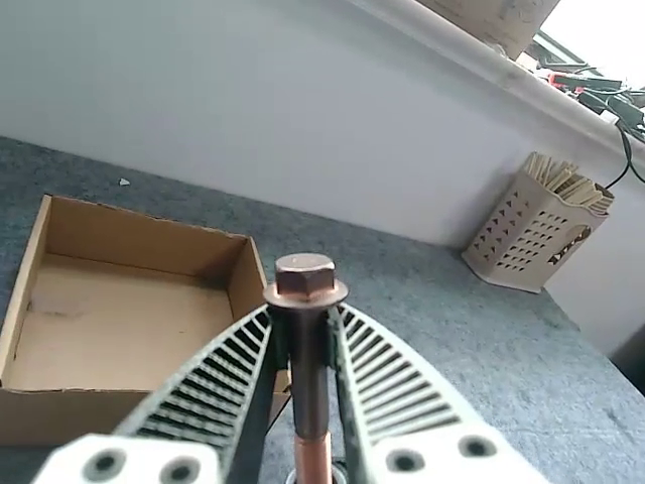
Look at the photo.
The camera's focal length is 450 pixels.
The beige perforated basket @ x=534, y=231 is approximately 12.5 centimeters in width.
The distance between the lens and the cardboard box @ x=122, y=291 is 33.0 centimeters.
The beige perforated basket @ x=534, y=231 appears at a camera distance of 61.6 centimeters.
